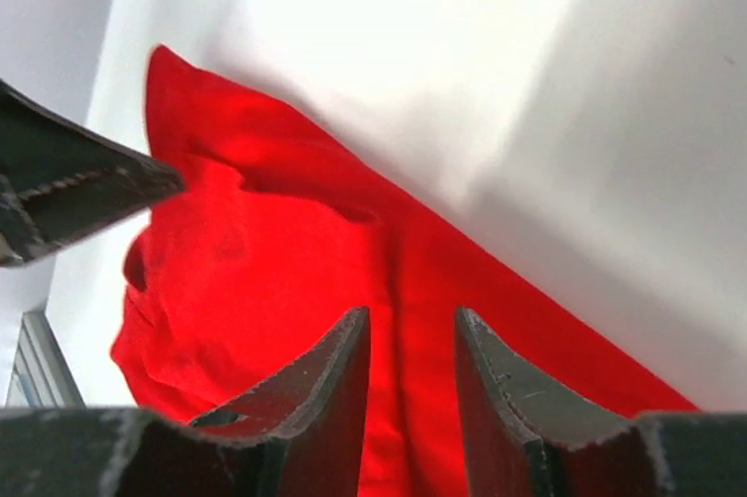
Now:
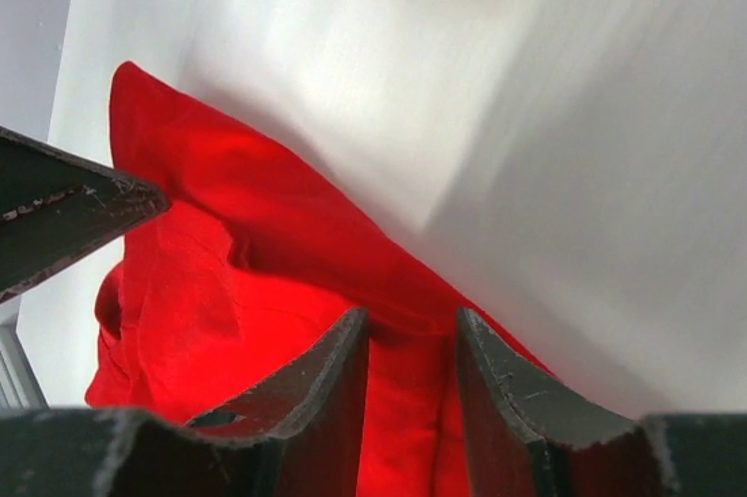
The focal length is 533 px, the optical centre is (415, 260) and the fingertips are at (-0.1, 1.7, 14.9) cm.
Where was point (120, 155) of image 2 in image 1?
[151, 122]
